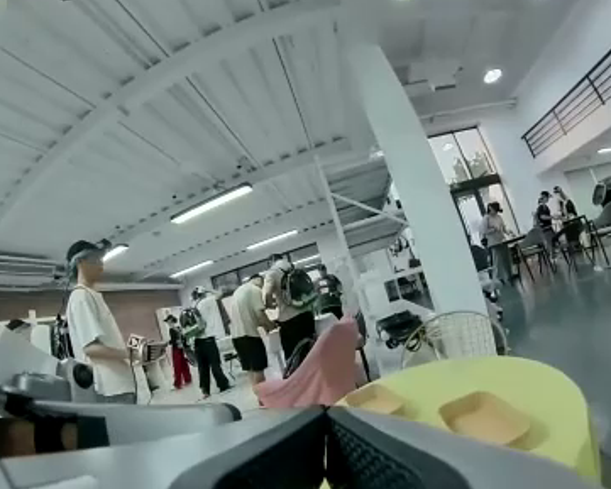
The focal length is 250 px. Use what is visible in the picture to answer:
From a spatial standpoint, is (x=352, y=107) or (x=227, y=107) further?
(x=352, y=107)

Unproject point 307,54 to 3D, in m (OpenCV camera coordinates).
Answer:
(-0.009, -1.566, 1.908)

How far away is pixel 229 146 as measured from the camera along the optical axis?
9.155 ft

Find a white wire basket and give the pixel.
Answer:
(461, 334)

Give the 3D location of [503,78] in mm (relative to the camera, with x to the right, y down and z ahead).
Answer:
(4904, -4459, 5008)

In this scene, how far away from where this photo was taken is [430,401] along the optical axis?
1.554 feet

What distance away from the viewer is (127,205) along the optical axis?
10.311ft

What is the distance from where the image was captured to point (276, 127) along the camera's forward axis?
2.726 meters

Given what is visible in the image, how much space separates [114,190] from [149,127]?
1138 millimetres

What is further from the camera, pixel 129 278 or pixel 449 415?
pixel 129 278

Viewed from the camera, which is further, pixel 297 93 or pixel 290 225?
pixel 290 225

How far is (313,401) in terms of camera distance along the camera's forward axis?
4.254ft

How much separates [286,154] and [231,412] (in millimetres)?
3410

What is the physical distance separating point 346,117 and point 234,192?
1550 millimetres

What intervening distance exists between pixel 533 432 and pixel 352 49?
223.1 cm

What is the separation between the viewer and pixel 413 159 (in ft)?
4.782

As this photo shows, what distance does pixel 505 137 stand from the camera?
5.610 metres

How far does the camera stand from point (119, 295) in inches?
197.38
